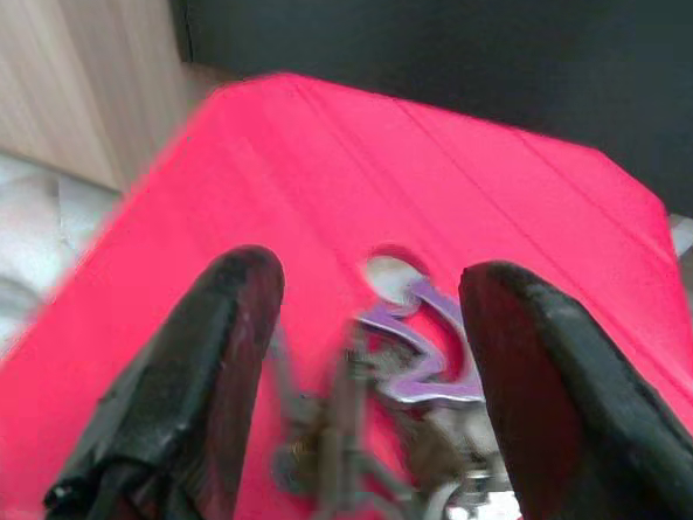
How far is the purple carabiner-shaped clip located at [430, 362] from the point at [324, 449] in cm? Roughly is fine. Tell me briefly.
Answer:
Estimated: 5 cm.
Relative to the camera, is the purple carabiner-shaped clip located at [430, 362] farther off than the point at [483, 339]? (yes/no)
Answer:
Yes
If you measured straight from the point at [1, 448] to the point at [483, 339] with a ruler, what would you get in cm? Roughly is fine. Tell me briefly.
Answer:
Best guess: 15 cm.
